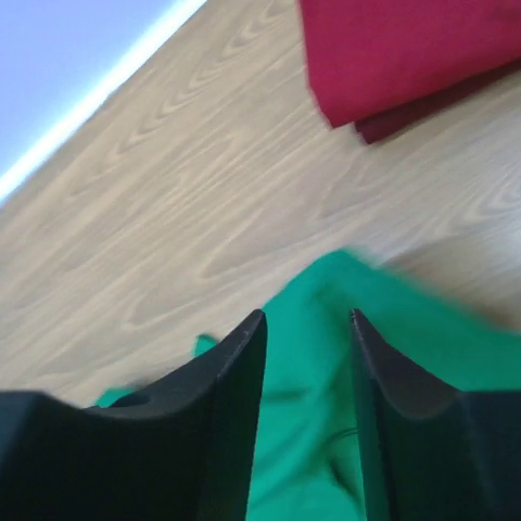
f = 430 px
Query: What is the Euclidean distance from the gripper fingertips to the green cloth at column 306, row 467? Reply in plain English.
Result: Measured from the fingertips, the green cloth at column 306, row 467 is 217mm away.
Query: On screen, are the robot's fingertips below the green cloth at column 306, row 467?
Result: No.
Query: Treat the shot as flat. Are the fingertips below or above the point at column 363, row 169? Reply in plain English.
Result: The fingertips appear below the point at column 363, row 169 in the shot.
